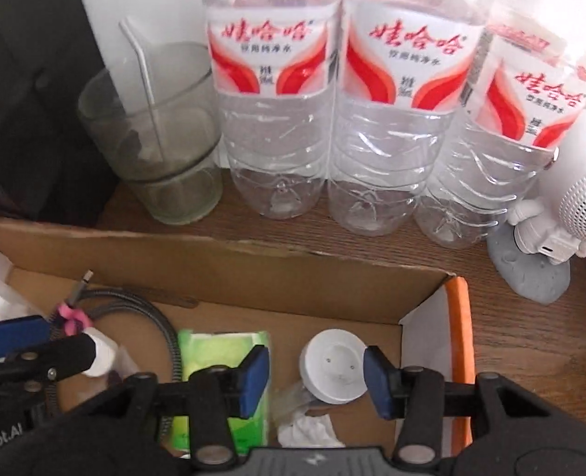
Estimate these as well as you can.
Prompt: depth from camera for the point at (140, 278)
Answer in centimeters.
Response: 19.1 centimeters

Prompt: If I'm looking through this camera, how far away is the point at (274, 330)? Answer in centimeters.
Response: 19.7 centimeters

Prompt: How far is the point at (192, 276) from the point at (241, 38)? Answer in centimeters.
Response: 12.1 centimeters

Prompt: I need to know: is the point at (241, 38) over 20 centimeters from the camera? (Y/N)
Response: N

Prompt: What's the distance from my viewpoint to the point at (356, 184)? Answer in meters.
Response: 0.199 meters

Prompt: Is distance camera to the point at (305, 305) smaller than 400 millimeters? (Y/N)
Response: Y

